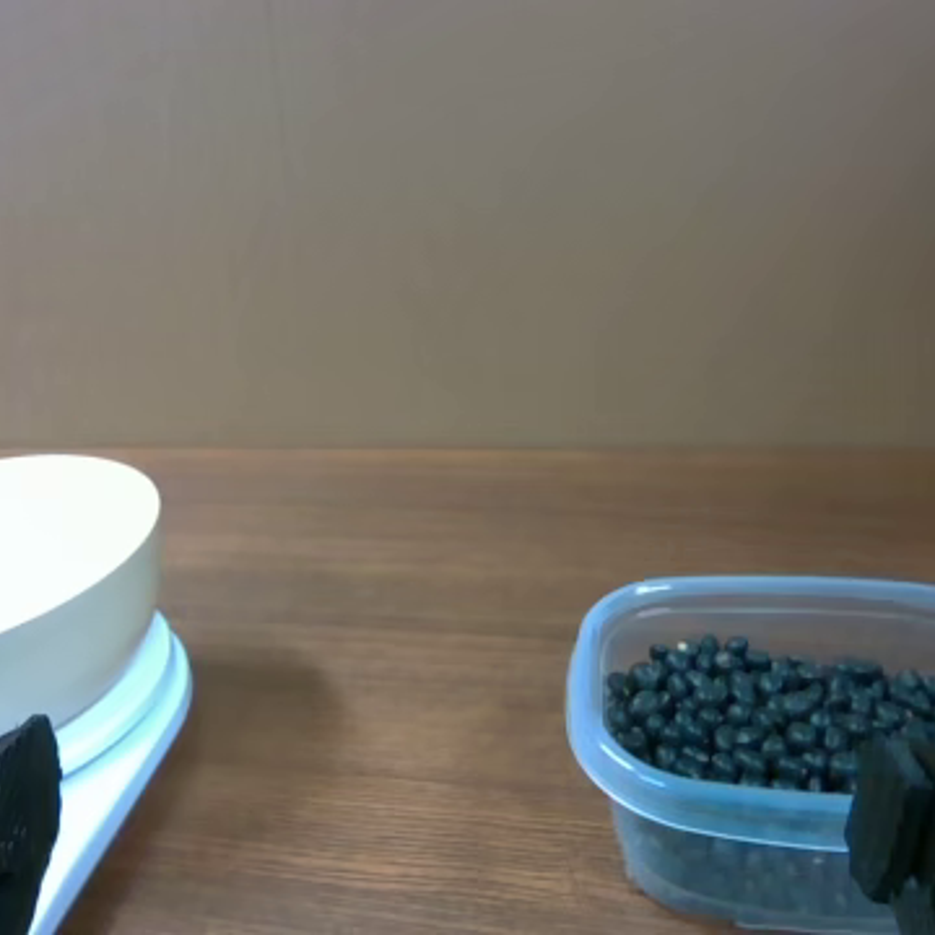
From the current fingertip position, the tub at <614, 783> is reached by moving 4.3 centimeters right, 11.9 centimeters down and 11.7 centimeters forward.
